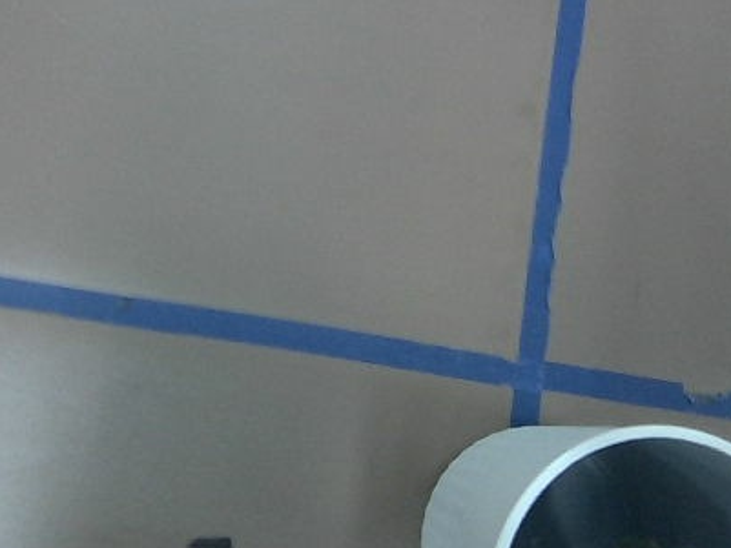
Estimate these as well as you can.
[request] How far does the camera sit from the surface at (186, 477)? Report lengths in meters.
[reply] 0.273 meters
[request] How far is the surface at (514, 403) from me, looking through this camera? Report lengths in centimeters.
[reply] 28.8 centimeters
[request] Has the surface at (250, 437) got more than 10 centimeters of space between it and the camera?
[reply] yes
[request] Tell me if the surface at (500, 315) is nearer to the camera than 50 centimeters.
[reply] yes
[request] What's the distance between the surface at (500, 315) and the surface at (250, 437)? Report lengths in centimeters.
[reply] 9.4 centimeters
